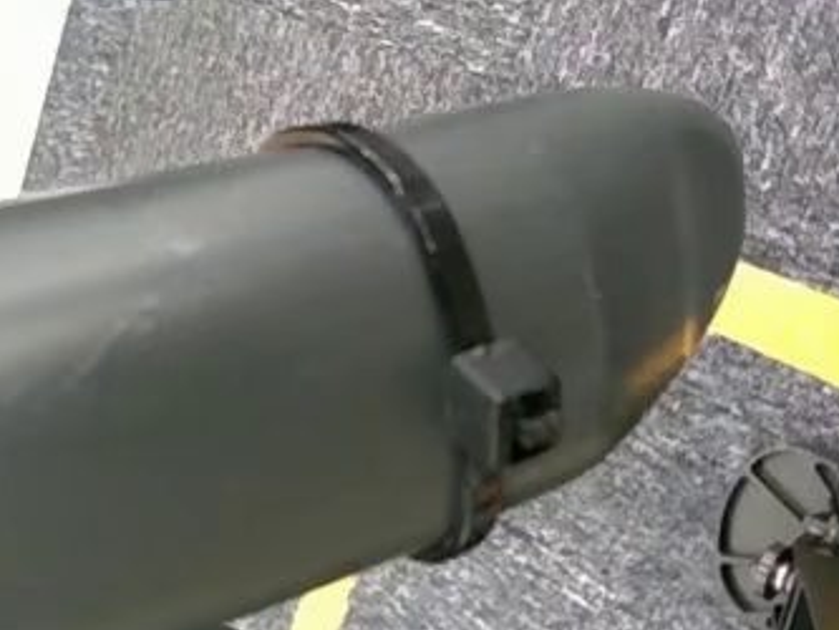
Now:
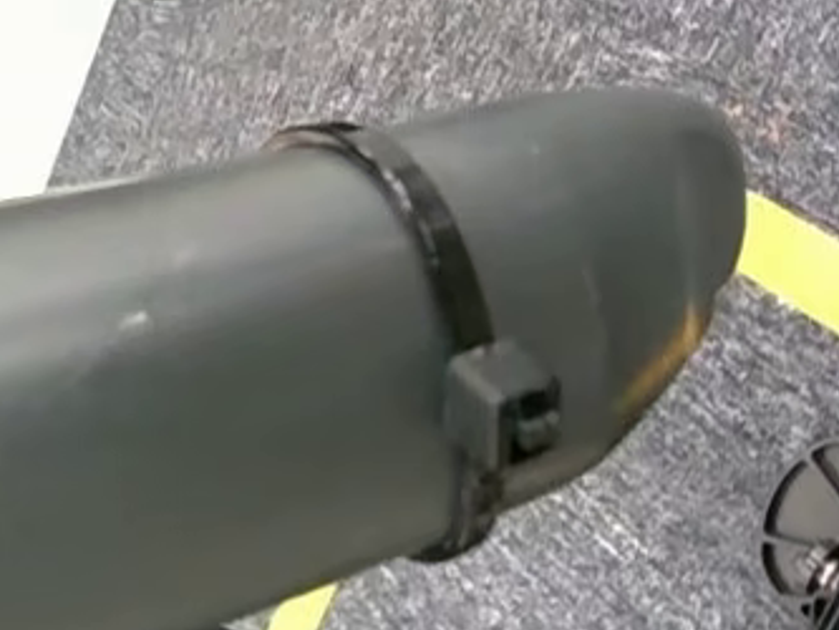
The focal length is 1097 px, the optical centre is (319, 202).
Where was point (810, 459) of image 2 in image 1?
[750, 473]
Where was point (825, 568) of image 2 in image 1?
[777, 571]
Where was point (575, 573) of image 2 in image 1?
out of view
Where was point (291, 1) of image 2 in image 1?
[203, 117]
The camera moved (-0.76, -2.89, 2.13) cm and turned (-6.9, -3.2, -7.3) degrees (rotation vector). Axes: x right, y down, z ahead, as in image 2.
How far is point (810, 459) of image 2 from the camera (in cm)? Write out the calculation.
Same point in image 1: (750, 473)
Lens distortion: small
Without the rotation = (750, 473) rotated by (6.9, 3.2, 7.3) degrees = (780, 397)
Shift in y = 397 - 459 = -62 px
Pixels from centre = 397 - 202 = 195 px
Depth = (focal length · move down - pixels from centre · move ahead) / shift = (1097 · (-2.89) - 195 · 2.13) / (-62) = (-3170.33 - 415.35) / (-62) = -3585.68 / (-62) = 57.8 cm
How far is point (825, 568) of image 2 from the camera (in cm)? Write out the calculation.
Same point in image 1: (777, 571)
Lens distortion: small
Without the rotation = (777, 571) rotated by (6.9, 3.2, 7.3) degrees = (790, 494)
Shift in y = 494 - 568 = -74 px
Pixels from centre = 494 - 202 = 292 px
Depth = (focal length · move down - pixels from centre · move ahead) / shift = (1097 · (-2.89) - 292 · 2.13) / (-74) = (-3170.33 - 621.96) / (-74) = -3792.29 / (-74) = 51.2 cm
